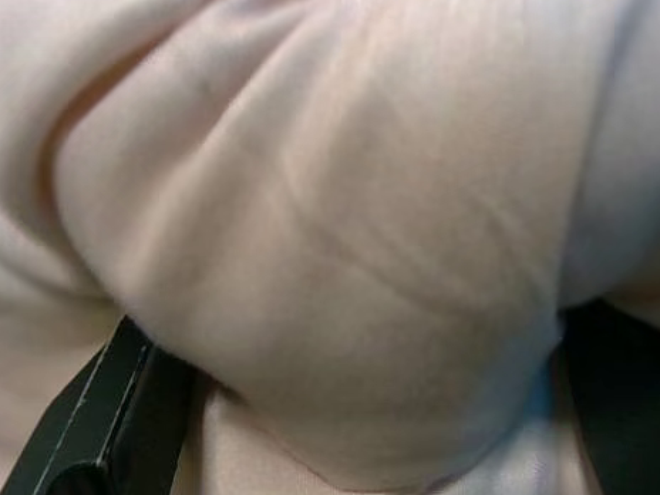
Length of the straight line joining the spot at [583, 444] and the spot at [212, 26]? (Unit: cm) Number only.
7.5
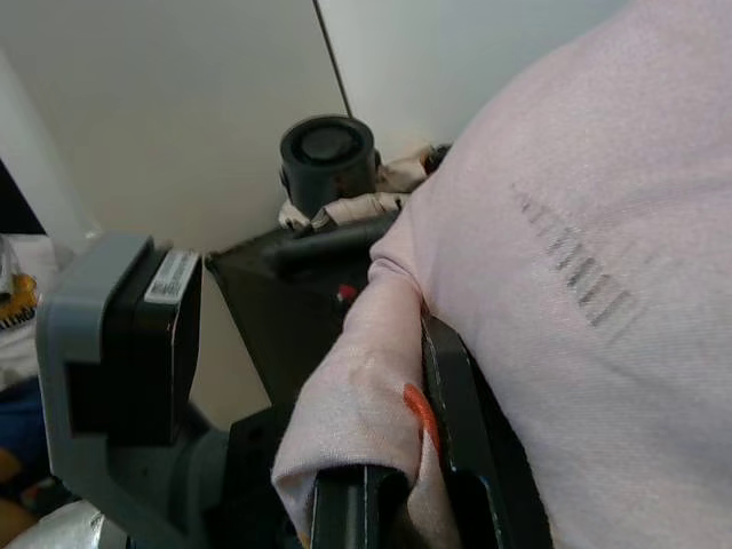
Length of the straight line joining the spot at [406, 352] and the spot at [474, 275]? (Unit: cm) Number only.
1.8
